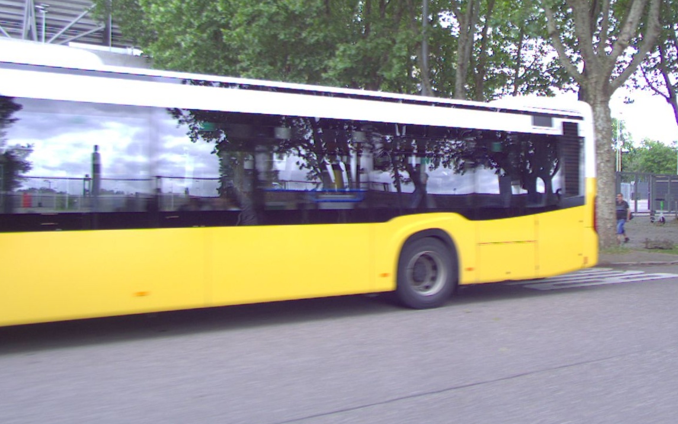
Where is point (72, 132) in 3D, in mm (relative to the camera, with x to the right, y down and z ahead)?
(-3635, -1055, 8347)

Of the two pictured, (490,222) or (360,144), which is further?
(360,144)

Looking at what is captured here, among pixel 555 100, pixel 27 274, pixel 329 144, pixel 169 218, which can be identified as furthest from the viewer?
pixel 329 144

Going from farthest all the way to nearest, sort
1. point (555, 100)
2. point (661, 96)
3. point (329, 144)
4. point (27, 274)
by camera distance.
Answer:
point (661, 96)
point (329, 144)
point (555, 100)
point (27, 274)

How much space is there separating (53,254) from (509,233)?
5.92 metres

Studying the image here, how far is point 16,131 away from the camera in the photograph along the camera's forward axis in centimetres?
747

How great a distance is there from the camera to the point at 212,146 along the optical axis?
30.3 feet

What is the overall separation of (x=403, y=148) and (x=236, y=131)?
123 inches

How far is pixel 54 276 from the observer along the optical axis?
6148 millimetres

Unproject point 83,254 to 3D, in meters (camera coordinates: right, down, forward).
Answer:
(-2.58, 0.40, 6.22)

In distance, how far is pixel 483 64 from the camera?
3482cm

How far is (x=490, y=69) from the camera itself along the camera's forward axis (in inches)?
1292

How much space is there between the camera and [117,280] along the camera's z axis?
6.38 meters

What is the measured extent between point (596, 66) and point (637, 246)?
4.82m

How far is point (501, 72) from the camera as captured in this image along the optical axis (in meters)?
32.6

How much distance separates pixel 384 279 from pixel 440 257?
3.14ft

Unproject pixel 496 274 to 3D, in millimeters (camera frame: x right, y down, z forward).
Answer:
(2329, 891, 8480)

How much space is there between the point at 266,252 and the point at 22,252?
2.44 m

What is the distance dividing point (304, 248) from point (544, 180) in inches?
166

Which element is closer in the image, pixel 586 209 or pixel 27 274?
pixel 27 274

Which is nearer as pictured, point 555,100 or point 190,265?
point 190,265

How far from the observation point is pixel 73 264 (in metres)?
6.21

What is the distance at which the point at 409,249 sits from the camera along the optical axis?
7.89 m
